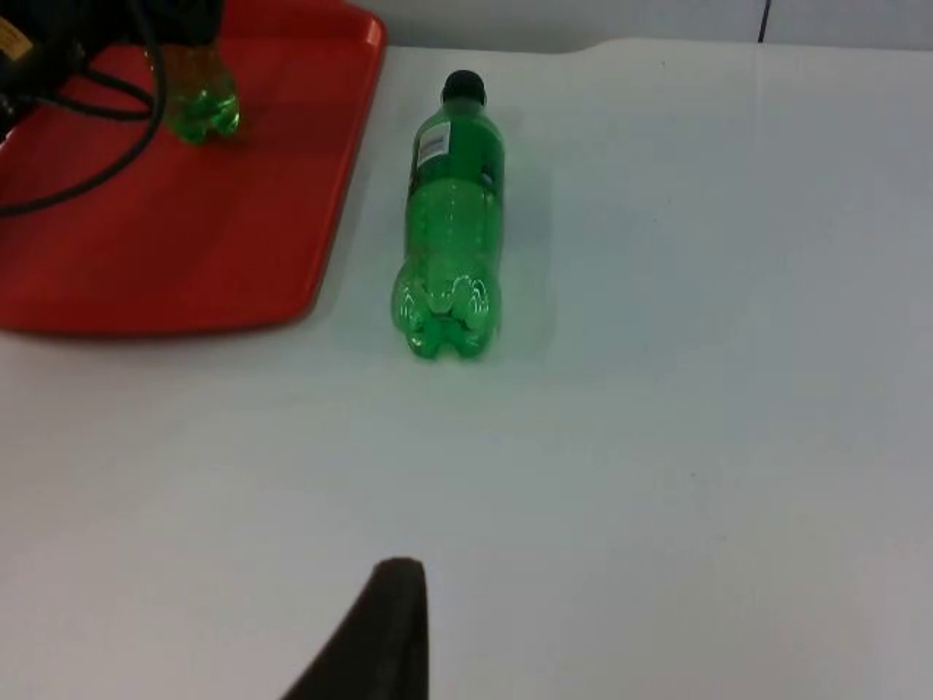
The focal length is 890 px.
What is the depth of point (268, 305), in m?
0.541
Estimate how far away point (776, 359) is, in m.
0.497
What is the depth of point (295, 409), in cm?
49.4
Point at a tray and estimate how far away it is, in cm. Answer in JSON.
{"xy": [209, 236], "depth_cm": 58.7}
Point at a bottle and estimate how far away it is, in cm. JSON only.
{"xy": [445, 298], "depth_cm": 47.9}
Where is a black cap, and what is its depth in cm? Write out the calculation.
Location: (464, 86)
Opposite edges: (446, 85), (485, 88)
Span in pixels = sqrt((485 - 446)**2 + (88 - 85)**2) = 39 px
Real span ~ 2.7 cm
Distance from the camera = focal length * real span / span in pixels = 890 * 2.7 / 39 = 61.6 cm
